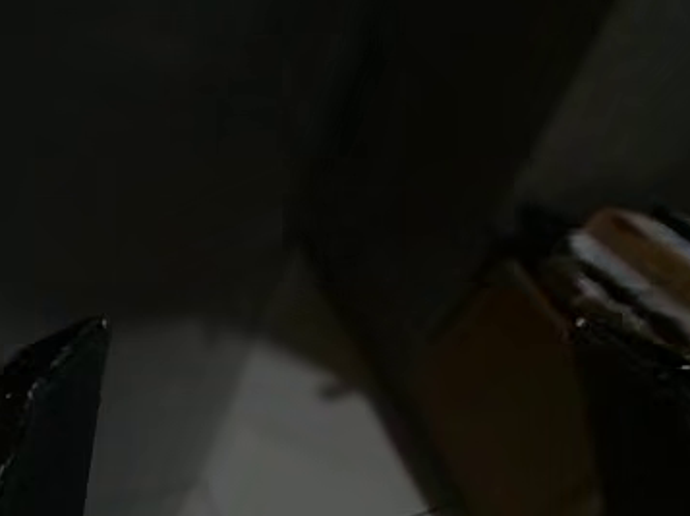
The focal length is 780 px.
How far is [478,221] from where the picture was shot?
0.893 metres

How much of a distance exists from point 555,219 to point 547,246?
1.48 inches

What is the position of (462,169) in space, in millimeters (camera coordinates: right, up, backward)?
(135, 102, -902)

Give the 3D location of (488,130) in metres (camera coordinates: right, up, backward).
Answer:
(0.156, 0.140, -0.860)

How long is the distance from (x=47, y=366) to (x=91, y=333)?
1.6cm

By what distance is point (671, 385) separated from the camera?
0.287 ft

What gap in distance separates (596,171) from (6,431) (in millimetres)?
890

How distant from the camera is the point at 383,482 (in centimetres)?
99.0

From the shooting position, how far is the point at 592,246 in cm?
87.4

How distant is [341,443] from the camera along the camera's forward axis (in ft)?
3.337

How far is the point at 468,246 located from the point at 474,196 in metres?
0.060

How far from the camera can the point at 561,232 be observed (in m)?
0.904

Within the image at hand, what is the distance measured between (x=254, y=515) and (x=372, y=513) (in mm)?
147

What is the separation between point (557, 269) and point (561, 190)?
3.56 inches

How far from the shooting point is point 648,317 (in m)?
0.831

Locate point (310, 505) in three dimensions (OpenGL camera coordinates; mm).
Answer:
(-42, -298, -937)

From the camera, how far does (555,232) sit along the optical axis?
2.958ft

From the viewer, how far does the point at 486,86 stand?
2.800 feet
